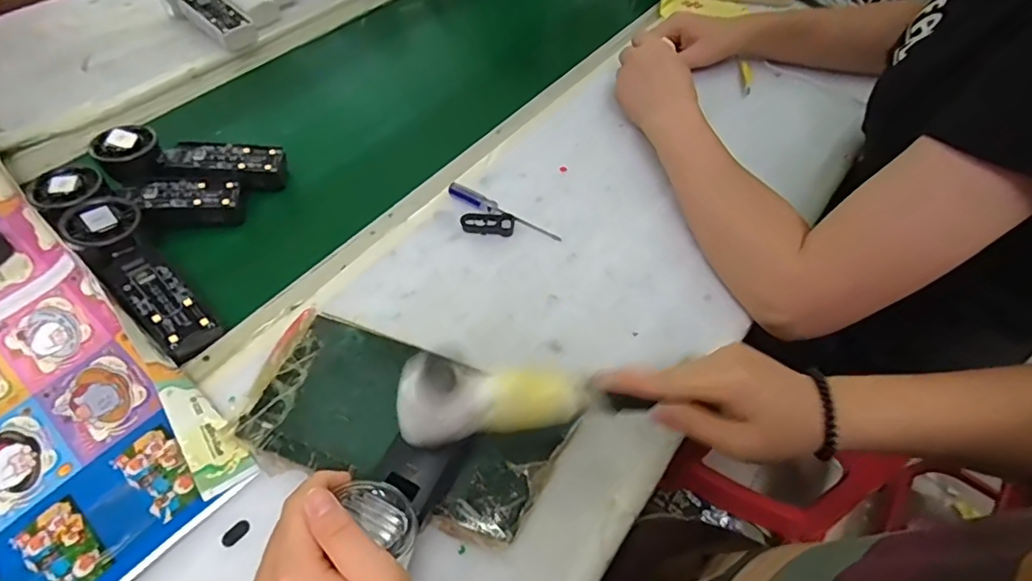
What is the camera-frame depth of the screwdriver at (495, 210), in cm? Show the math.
Opposite edges: (450, 184), (558, 241)
Real size across the line of sight ≈ 11.8 cm
Size in the image = √((558 − 450)² + (241 − 184)²) = 122 px
Focal length ≈ 530 px
Depth = focal length × real size / size in the image = 530 × 11.8 / 122 = 51.3 cm
